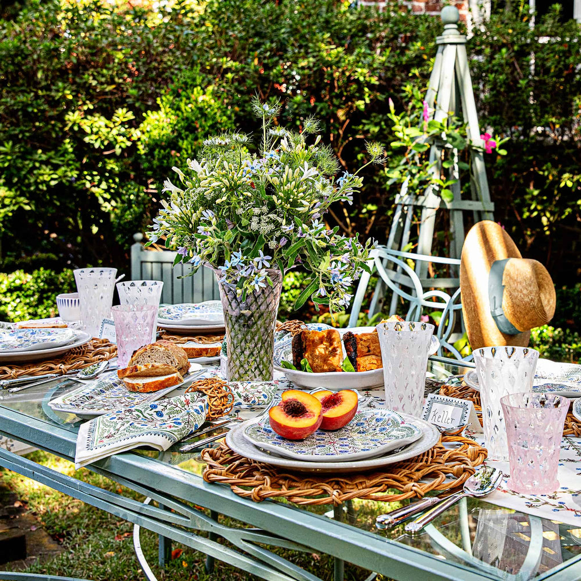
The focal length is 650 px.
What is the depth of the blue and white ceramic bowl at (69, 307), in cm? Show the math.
Opposite edges: (68, 293), (68, 321)
True span: about 9.4 cm
Apparent span = 321 - 293 = 28 px
Distance = focal length * true span / apparent span = 650 * 9.4 / 28 = 218.2 cm
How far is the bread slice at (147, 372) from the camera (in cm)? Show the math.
Opposite edges: (117, 373), (176, 368)
True span: about 13.2 cm
Apparent span = sqrt((176 - 117)^2 + (373 - 368)^2) = 59 px
Distance = focal length * true span / apparent span = 650 * 13.2 / 59 = 145.4 cm
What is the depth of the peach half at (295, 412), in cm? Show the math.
Opposite edges: (268, 415), (322, 415)
True span: about 8.9 cm
Apparent span = 322 - 268 = 54 px
Distance = focal length * true span / apparent span = 650 * 8.9 / 54 = 107.1 cm
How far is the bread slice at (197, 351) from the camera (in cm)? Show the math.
Opposite edges: (178, 346), (221, 346)
True span: about 12.0 cm
Apparent span = 221 - 178 = 43 px
Distance = focal length * true span / apparent span = 650 * 12.0 / 43 = 181.4 cm
